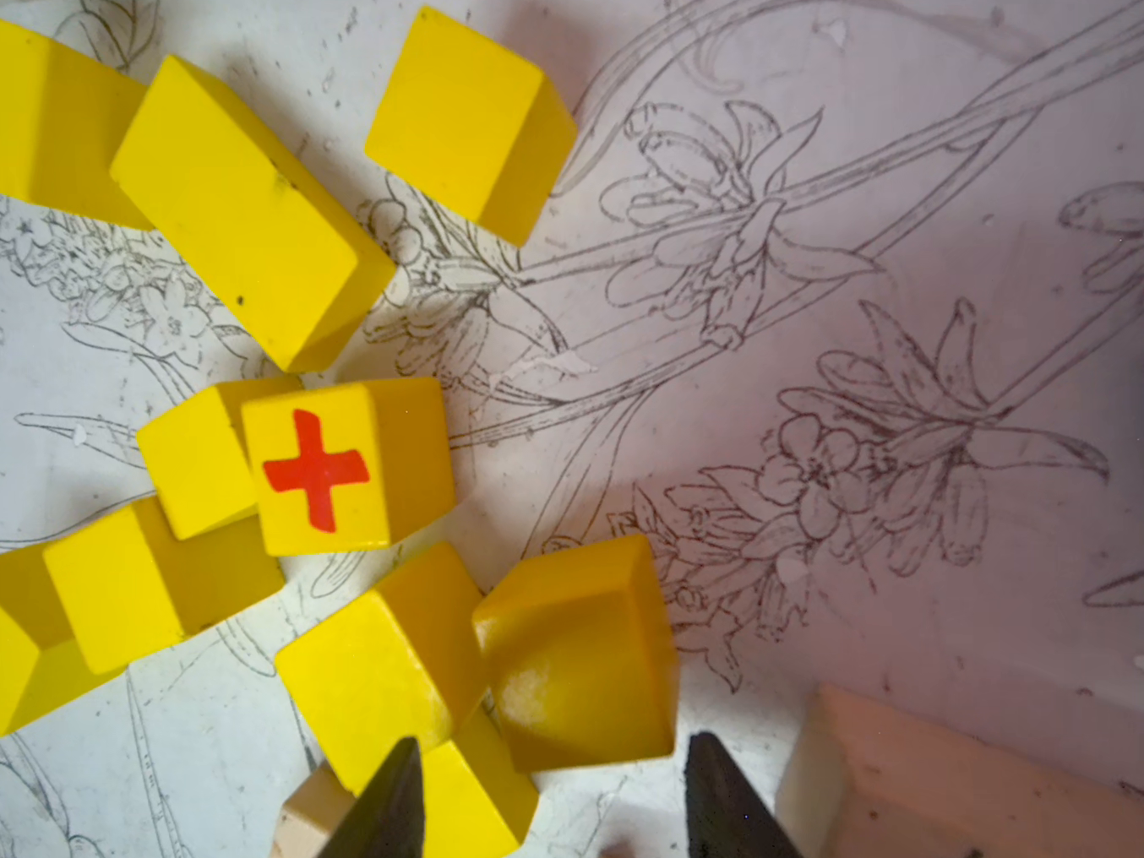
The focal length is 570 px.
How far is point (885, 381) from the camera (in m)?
0.106
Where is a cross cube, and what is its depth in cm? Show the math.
Position in the image: (345, 448)
Endpoints: (252, 482), (449, 454)
Apparent size = sqrt((449 - 252)**2 + (482 - 454)**2) = 199 px
Real size ~ 3.8 cm
Distance from the camera = focal length * real size / apparent size = 570 * 3.8 / 199 = 10.9 cm
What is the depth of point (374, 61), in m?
0.124
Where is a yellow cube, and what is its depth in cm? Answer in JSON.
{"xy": [475, 124], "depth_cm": 9.5}
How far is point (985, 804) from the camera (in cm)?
9.1
